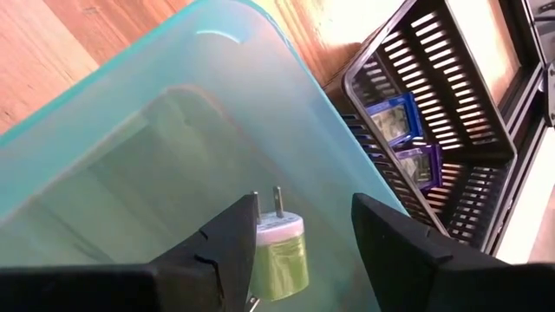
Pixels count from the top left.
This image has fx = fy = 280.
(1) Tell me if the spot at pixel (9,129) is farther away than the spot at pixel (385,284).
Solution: Yes
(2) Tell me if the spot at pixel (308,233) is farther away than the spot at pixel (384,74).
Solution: No
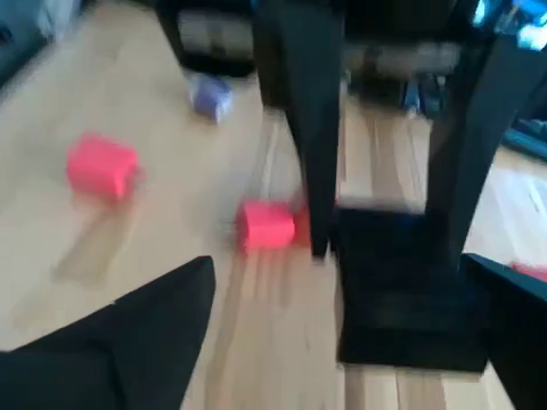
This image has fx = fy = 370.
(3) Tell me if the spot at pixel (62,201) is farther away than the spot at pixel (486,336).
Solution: Yes
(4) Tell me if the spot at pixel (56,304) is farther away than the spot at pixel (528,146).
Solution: No
